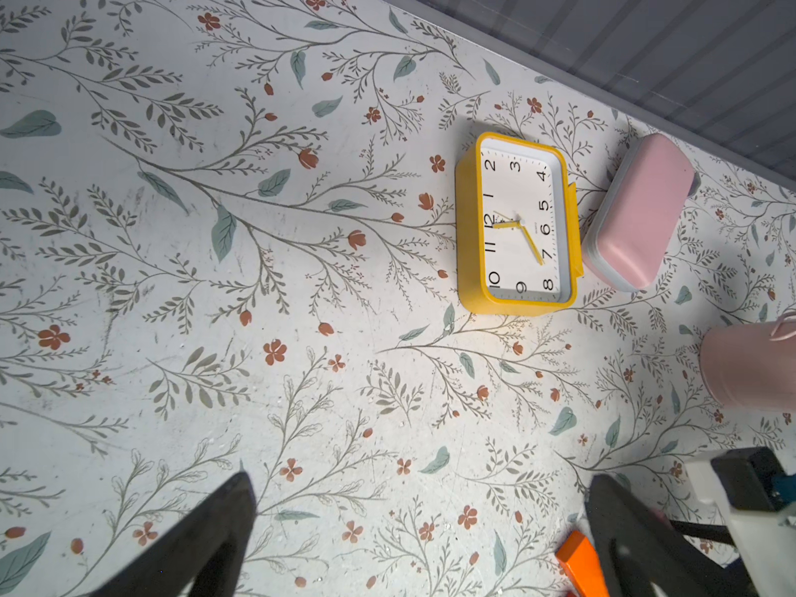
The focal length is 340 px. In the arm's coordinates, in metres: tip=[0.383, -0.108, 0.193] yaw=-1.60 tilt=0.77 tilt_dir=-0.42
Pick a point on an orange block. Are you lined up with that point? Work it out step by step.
Orange block: at (575, 556)
Where the gripper would land if lowered vertically: (345, 425)
Offset right in the picture: about 0.193 m
Offset up in the picture: about -0.106 m
Picture right, in the arm's axes = (cos(yaw), sin(yaw)) = (cos(-1.60), sin(-1.60)) = (-0.029, -1.000)
Picture up, in the arm's axes = (-sin(yaw), cos(yaw)) = (1.000, -0.029)
Move = offset right * picture right + offset up * picture up = 0.193 * (-0.029, -1.000) + (-0.106) * (1.000, -0.029) = (-0.112, -0.190) m
Target = tip + move = (0.383, -0.108) + (-0.112, -0.190) = (0.271, -0.298) m
Distance to move = sqrt((-0.112)^2 + (-0.190)^2) = 0.221 m
Lined up (within 0.02 m)? 0.221 >= 0.02, so no
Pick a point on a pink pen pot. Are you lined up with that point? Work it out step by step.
Pink pen pot: at (776, 366)
Where the gripper would land if lowered vertically: (345, 425)
Offset right in the picture: about 0.397 m
Offset up in the picture: about 0.041 m
Picture right, in the arm's axes = (cos(yaw), sin(yaw)) = (cos(-1.60), sin(-1.60)) = (-0.029, -1.000)
Picture up, in the arm's axes = (-sin(yaw), cos(yaw)) = (1.000, -0.029)
Move = offset right * picture right + offset up * picture up = 0.397 * (-0.029, -1.000) + 0.041 * (1.000, -0.029) = (0.029, -0.398) m
Target = tip + move = (0.383, -0.108) + (0.029, -0.398) = (0.412, -0.506) m
Distance to move = sqrt(0.029^2 + (-0.398)^2) = 0.399 m
Lined up (within 0.02 m)? 0.399 >= 0.02, so no
